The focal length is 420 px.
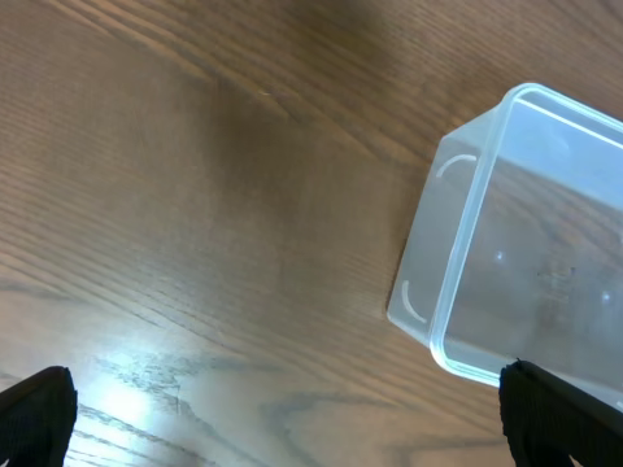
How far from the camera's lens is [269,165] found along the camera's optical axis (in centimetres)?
31.8

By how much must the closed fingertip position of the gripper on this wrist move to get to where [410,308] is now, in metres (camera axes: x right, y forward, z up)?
(0.074, 0.208, -0.019)

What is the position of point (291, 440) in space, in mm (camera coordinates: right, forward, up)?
(-16, 322, -159)

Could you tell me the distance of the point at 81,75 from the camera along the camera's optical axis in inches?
11.27

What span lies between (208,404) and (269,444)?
0.186 feet

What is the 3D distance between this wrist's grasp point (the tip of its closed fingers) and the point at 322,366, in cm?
24.3

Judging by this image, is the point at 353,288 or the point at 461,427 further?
the point at 461,427

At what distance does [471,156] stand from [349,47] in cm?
13.4

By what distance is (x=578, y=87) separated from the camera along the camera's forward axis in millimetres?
387

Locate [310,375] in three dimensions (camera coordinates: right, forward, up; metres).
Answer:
(-0.001, 0.326, -0.110)

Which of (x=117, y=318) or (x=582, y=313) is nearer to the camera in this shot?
(x=117, y=318)

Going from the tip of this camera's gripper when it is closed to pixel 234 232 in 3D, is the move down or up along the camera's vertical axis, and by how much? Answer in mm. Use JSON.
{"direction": "up", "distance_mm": 34}

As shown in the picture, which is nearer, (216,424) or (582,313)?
(216,424)

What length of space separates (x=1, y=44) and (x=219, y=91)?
0.145 metres

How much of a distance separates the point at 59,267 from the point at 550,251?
39.9cm

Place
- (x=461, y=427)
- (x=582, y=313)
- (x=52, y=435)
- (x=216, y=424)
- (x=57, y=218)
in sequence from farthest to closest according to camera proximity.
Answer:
(x=582, y=313) → (x=461, y=427) → (x=216, y=424) → (x=57, y=218) → (x=52, y=435)

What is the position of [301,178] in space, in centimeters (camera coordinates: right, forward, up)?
(-0.8, 32.4, 4.2)

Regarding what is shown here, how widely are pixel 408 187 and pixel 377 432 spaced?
0.200 meters

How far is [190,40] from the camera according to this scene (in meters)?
0.304

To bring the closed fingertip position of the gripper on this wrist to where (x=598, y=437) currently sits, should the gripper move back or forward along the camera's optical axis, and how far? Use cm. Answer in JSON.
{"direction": "back", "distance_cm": 2.9}

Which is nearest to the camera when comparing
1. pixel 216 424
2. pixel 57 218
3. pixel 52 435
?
pixel 52 435

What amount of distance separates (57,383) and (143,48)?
0.274 metres

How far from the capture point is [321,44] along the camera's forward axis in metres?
0.328

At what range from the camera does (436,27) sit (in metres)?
0.352

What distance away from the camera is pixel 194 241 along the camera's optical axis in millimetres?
305

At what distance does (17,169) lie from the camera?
27.6 centimetres

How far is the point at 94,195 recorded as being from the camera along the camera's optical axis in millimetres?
288
